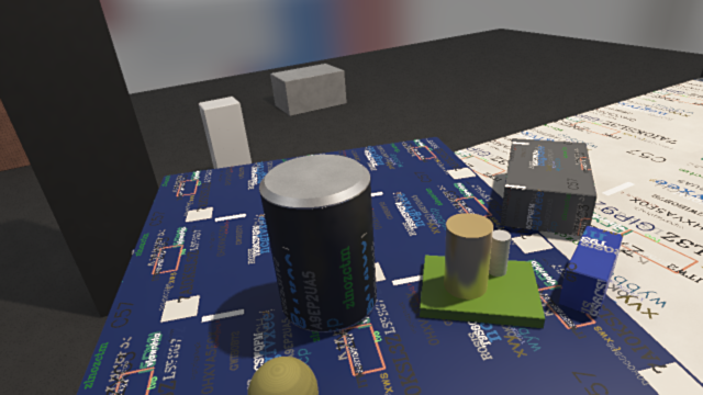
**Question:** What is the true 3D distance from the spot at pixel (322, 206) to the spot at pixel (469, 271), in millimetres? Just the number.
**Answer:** 121

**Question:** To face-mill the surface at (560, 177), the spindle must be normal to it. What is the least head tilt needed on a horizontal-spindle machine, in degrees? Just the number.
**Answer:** 90

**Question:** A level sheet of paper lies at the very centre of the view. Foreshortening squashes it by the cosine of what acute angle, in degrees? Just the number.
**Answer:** 61

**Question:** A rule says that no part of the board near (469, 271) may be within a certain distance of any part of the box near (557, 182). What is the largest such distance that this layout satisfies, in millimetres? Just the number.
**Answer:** 62

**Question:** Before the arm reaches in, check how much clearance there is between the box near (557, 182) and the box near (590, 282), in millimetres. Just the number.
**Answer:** 35

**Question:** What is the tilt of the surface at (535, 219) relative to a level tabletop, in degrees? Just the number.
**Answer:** 90

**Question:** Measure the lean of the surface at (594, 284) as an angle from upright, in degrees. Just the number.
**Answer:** 1

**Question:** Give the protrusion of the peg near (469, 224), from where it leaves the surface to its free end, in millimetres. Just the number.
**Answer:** 54

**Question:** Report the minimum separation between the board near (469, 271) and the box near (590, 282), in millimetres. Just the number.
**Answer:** 14

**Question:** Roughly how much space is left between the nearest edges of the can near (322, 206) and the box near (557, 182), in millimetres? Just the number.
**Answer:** 146

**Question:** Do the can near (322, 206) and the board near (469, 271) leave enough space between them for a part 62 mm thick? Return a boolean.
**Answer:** False

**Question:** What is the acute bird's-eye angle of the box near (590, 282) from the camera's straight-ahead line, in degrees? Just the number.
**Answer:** 39

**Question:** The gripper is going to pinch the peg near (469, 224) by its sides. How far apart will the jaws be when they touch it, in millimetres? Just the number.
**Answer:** 32

